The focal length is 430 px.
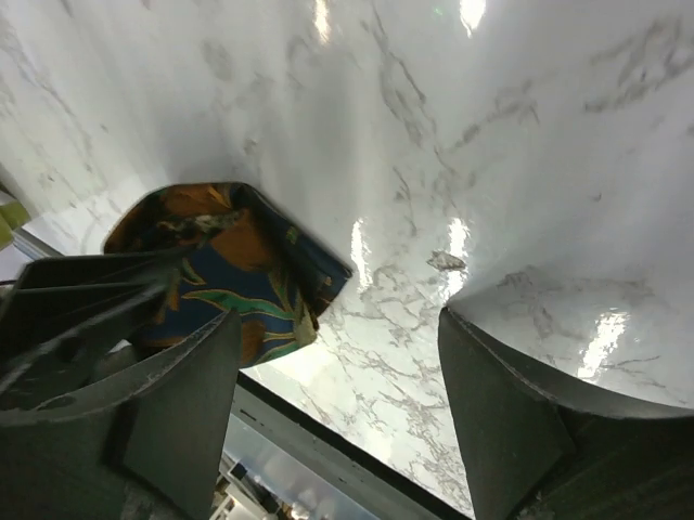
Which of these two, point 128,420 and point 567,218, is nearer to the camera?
point 128,420

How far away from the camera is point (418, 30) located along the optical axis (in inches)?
3.58

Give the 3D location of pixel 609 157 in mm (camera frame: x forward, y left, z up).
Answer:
(85, -54, 21)

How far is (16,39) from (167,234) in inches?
4.83

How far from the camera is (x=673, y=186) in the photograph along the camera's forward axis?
82 millimetres

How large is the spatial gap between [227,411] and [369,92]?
0.099 meters

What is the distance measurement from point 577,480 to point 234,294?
12.8 centimetres

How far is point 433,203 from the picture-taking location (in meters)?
0.120

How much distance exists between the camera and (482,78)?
0.294 ft

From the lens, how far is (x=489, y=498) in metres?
0.097

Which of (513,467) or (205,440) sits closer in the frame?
(513,467)

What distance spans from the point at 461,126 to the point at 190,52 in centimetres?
9.5

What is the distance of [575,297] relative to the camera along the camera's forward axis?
0.112 meters

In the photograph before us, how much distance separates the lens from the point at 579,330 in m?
0.119

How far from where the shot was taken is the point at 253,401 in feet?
1.371

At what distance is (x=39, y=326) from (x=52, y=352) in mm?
36

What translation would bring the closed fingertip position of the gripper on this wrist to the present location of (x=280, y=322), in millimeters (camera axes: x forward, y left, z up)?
(29, 25, -5)

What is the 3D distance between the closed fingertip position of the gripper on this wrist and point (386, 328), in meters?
0.038

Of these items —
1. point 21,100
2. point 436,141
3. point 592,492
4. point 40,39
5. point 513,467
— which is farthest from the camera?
point 21,100

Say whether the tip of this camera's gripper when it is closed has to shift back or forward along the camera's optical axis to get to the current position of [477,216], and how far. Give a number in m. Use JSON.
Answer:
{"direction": "back", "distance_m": 0.035}

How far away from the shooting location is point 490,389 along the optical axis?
9.4 cm

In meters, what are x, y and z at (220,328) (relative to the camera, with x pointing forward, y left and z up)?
(0.122, 0.036, -0.020)

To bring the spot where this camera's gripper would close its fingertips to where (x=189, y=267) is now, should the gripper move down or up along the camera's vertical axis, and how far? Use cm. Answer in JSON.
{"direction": "up", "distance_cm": 1.8}

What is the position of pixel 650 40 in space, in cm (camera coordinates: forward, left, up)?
(7.0, -5.1, 3.7)

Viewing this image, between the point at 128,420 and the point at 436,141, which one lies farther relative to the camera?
the point at 436,141

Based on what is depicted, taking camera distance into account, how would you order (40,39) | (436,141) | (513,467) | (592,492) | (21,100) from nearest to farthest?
(592,492) < (513,467) < (436,141) < (40,39) < (21,100)

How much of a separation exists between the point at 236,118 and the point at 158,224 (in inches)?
3.38
